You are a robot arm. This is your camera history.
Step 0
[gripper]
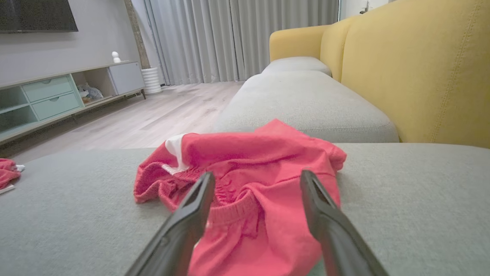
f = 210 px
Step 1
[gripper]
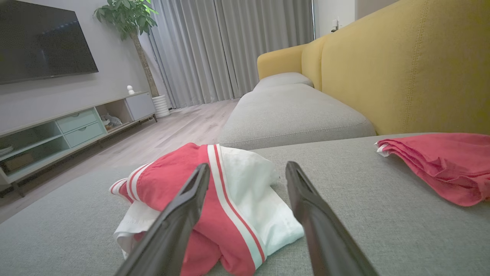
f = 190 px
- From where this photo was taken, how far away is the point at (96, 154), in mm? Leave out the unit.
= 2096
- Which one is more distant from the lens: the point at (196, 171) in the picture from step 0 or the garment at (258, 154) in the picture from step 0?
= point at (196, 171) in the picture from step 0
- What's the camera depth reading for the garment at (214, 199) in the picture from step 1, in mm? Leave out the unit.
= 199
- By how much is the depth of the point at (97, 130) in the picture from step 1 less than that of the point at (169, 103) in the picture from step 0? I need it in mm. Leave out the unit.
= 638
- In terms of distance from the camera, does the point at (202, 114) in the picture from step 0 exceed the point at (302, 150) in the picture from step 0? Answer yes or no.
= yes
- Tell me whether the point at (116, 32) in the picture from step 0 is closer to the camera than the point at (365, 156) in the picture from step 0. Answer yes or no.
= no
